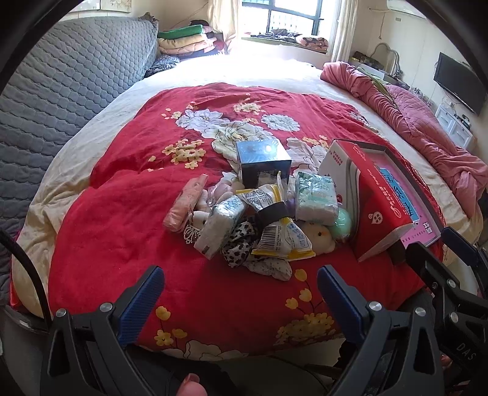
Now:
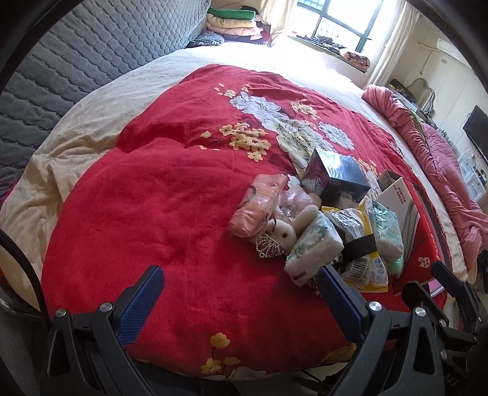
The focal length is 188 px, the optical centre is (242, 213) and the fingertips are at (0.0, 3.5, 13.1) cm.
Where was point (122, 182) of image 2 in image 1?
[93, 211]
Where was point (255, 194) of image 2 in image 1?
[181, 195]
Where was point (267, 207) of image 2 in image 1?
[189, 204]
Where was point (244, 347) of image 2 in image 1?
[185, 319]
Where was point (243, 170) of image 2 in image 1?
[179, 179]
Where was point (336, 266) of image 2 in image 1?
[251, 240]
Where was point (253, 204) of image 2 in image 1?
[178, 203]
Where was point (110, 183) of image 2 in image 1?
[86, 213]
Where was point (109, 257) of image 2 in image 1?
[89, 263]
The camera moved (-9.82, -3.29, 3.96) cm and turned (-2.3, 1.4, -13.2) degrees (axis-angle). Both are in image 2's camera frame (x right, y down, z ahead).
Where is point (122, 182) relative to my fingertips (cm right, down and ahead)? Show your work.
In image 1: (93, 211)
Lens distortion: too large to triangulate
Estimated depth ~ 19.4 cm
Right of the camera ~ -14.7 cm
Down from the camera ~ -3.8 cm
Offset = (right, down, depth) - fingertips = (-14.7, -3.8, 19.4) - (0.0, 3.5, 13.1) = (-14.7, -7.3, 6.3) cm
Is that point where the fingertips would close? no
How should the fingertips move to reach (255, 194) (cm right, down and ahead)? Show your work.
In image 1: (181, 195)
Lens distortion: small
Without the rotation = (181, 195) rotated by (2.3, -1.4, 13.2) degrees = (182, 173)
Parallax in x = 182 - 255 = -73 px
Pixels from centre = 182 - 242 = -60 px
Depth = (focal length * move right - pixels from centre * move ahead) / parallax = (188 * (-9.82) - (-60) * 3.96) / (-73) = (-1846.16 - (-237.6)) / (-73) = -1608.56 / (-73) = 22.0 cm
Right of the camera = (x - centre x) * depth / focal length = (255 - 242) * 22.0 / 188 = 1.5 cm
Down from the camera = (y - centre y) * depth / focal length = (194 - 213) * 22.0 / 188 = -2.2 cm
Offset = (right, down, depth) - fingertips = (1.5, -2.2, 22.0) - (0.0, 3.5, 13.1) = (1.5, -5.7, 8.9) cm
Is that point where the fingertips would close? no
